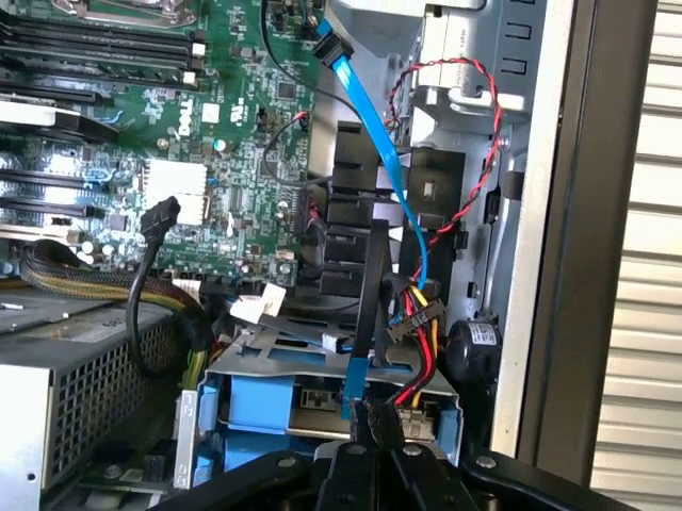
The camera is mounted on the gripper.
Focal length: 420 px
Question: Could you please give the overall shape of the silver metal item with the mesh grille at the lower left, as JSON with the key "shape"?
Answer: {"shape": "rectangular box"}

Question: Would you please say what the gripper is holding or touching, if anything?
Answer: The black gripper's tips are close to some dark cables near the bottom, but it isn't clear whether it is holding or touching anything.

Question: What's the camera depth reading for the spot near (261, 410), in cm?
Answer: ~18.1 centimetres.

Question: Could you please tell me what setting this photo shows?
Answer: It shows the inside of an open desktop computer case.

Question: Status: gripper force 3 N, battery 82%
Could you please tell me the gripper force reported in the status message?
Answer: The reported gripper force is 3 N.

